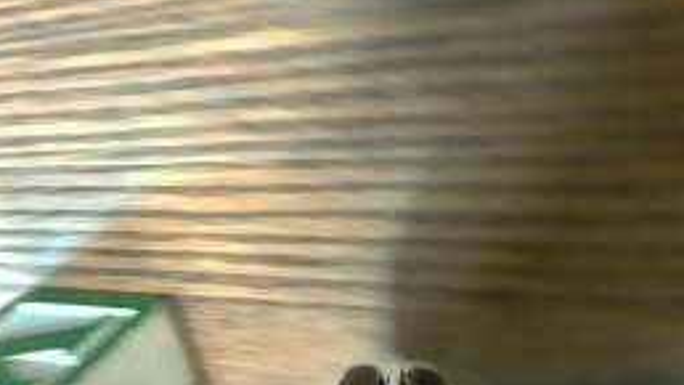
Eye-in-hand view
[request] Find which of point (483, 147) and point (239, 311) lies farther from the camera.
[reply] point (239, 311)
[request] Find which of point (110, 11) and point (78, 280) lies farther from the camera.
[reply] point (78, 280)
[request] Find which of point (645, 14) and point (186, 83) lies farther from the camera.
[reply] point (186, 83)
[request] Please estimate how far point (110, 11) lies from point (78, 280). [centimetres] Round it. Number only.
[reply] 5
[request] What is the true 3D distance from point (239, 311) to point (186, 83)? [centimetres] Round it. Number only.
[reply] 3
[request] what is distance of point (444, 163) to the camera
[centimetres] Round it. Number only.
[reply] 9
[request] Please determine how far apart point (645, 14) and point (444, 163) are. [centimetres] Round it. Number only.
[reply] 3
